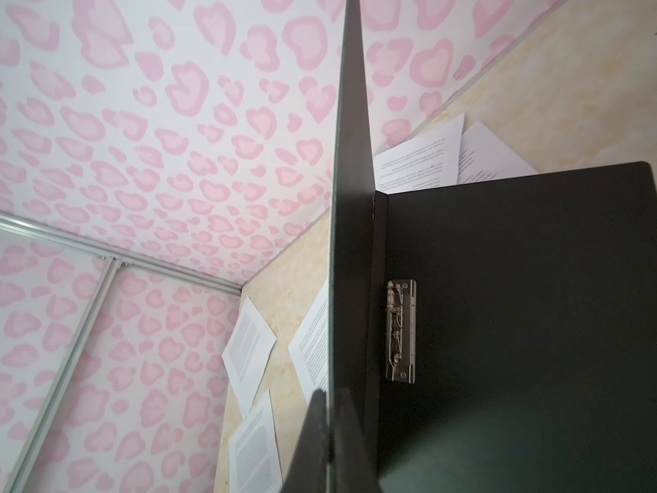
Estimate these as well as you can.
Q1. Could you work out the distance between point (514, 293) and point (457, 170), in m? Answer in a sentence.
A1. The actual distance between point (514, 293) and point (457, 170) is close to 0.287 m.

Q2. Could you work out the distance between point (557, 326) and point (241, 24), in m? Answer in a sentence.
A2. The actual distance between point (557, 326) and point (241, 24) is close to 0.524 m.

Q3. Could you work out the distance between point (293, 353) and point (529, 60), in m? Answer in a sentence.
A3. The actual distance between point (293, 353) and point (529, 60) is close to 0.635 m.

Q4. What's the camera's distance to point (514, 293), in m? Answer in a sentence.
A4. The estimated depth of point (514, 293) from the camera is 0.189 m.

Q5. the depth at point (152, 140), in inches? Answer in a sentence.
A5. Relative to the camera, point (152, 140) sits at a depth of 22.7 in.

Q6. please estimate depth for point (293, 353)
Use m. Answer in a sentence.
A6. From the lens, point (293, 353) is about 0.615 m away.

